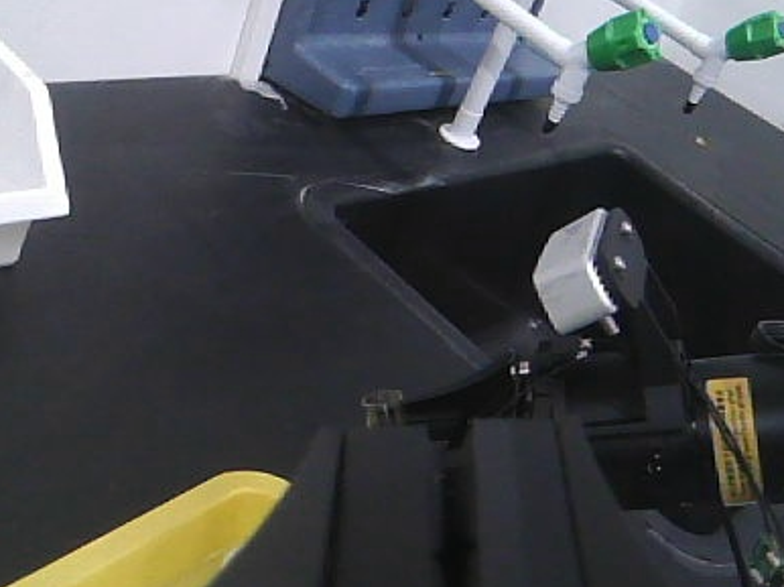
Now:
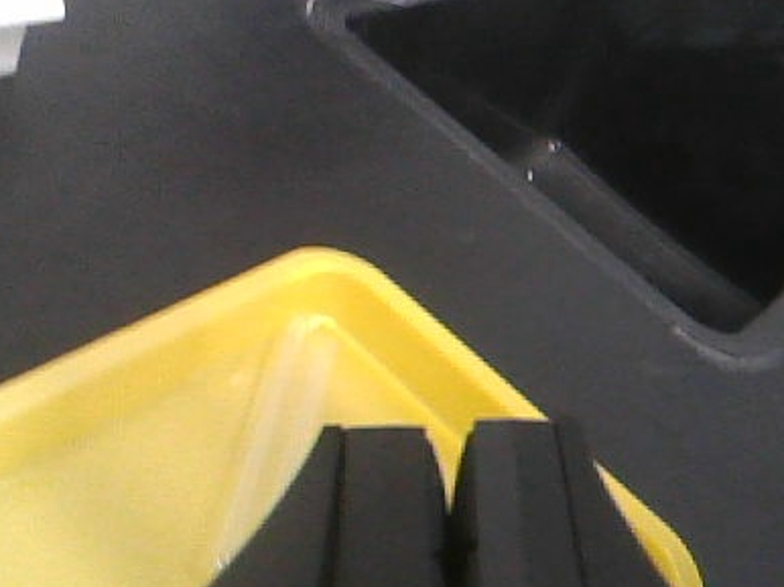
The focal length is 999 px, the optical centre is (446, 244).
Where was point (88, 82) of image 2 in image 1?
[84, 271]
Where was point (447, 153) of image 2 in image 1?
[427, 342]
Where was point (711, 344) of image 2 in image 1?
[686, 548]
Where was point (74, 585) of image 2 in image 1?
out of view
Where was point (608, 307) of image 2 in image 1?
hidden
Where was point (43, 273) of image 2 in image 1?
[26, 467]
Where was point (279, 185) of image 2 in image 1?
[262, 376]
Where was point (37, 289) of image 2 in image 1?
[18, 484]
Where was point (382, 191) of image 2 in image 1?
[363, 382]
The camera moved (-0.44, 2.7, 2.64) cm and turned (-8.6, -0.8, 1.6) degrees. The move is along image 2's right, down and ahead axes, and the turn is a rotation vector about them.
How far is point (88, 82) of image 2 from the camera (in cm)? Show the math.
Match in image 1: (84, 271)
Lens distortion: small
With the camera's turn undone = (84, 271) rotated by (8.6, 0.8, -1.6) degrees = (96, 131)
Parallax in y = 131 - 82 = 49 px
Pixels from centre = 131 - 244 = -113 px
Depth = (focal length * move down - pixels from centre * move ahead) / parallax = (999 * 2.7 - (-113) * 2.64) / 49 = (2697.3 - (-298.32)) / 49 = 2995.62 / 49 = 61.1 cm
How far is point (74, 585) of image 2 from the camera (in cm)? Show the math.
Match in image 1: out of view, so can't triangulate
Depth ~ 38.9 cm
